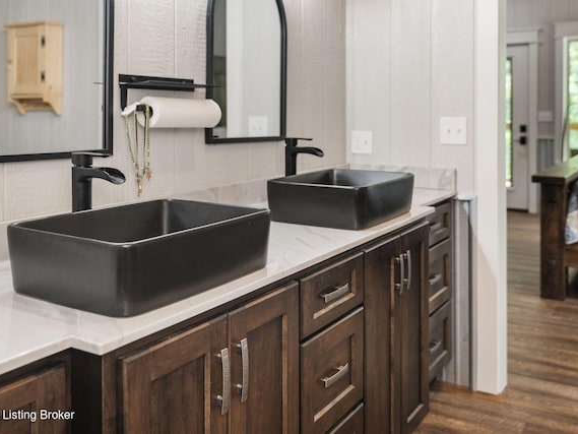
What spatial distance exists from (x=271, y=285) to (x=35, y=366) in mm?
573

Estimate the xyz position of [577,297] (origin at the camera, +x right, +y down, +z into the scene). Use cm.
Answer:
(187, 52, 416)

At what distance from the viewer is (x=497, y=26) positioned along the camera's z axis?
2584mm

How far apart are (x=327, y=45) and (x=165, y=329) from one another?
1.98 m

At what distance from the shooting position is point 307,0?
8.59 ft

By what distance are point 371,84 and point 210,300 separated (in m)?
1.96

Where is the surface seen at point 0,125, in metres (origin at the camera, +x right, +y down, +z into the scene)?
(-0.66, -0.21, 1.46)

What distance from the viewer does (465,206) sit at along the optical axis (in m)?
2.75

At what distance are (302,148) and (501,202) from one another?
3.11 ft

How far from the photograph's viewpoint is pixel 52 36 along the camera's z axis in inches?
62.0

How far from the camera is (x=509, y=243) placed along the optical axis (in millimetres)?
5927

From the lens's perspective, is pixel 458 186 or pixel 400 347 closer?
pixel 400 347

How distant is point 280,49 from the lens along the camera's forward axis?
245cm

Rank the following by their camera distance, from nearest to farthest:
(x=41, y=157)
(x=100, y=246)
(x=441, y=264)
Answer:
(x=100, y=246) → (x=41, y=157) → (x=441, y=264)

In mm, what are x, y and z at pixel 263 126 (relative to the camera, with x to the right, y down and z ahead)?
(-95, -338, 2404)

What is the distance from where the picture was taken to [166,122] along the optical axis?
182 cm

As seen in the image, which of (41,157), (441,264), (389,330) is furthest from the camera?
(441,264)

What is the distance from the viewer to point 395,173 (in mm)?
2390

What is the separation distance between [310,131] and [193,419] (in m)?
1.73

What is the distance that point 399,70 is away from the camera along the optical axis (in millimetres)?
2859

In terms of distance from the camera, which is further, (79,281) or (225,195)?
(225,195)

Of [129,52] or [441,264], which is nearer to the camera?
[129,52]

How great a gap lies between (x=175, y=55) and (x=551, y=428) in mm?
1909
